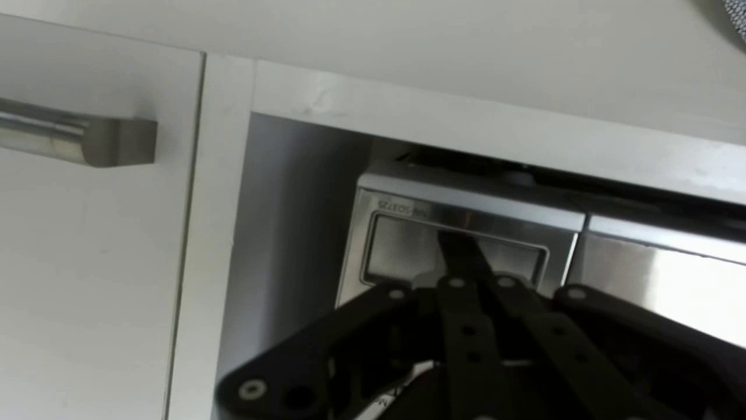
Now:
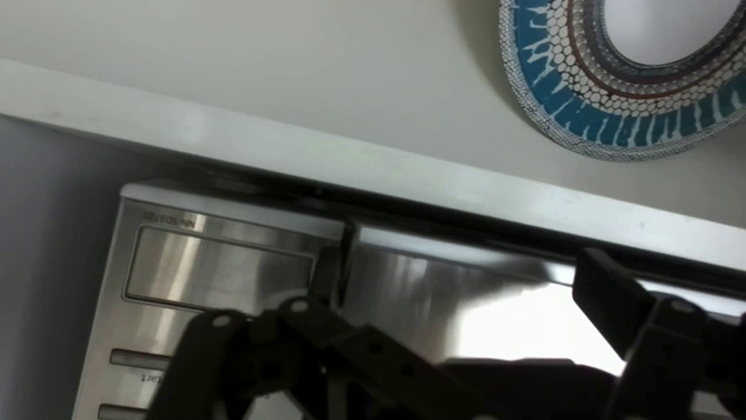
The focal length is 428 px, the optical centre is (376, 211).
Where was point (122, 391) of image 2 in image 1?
hidden
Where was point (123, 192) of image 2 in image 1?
[360, 182]
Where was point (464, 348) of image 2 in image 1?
hidden
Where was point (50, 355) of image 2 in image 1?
[280, 310]
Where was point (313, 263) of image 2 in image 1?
[546, 255]
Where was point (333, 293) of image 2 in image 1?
on the gripper
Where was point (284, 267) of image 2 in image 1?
[514, 258]
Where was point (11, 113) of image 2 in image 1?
[271, 112]
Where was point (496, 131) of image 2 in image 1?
[696, 62]
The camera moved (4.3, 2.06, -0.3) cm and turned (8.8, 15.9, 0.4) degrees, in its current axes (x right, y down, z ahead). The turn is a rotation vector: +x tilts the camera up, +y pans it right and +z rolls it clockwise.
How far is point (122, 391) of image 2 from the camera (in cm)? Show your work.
Match in image 1: hidden, so can't triangulate
Estimated depth ≈ 15.9 cm
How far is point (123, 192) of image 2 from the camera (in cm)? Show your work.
Match in image 1: (360, 182)
Lens distortion: small
Corrected for the turn = (360, 182) rotated by (-8.8, -15.9, -0.4) degrees = (236, 249)
Parallax in x = 236 - 123 = 113 px
Pixels from centre = 236 - 376 = -140 px
Depth = (focal length · move right - pixels from centre · move ahead) / parallax = (428 · 4.3 - (-140) · (-0.3)) / 113 = (1840.4 - 42) / 113 = 1798.4 / 113 = 15.9 cm
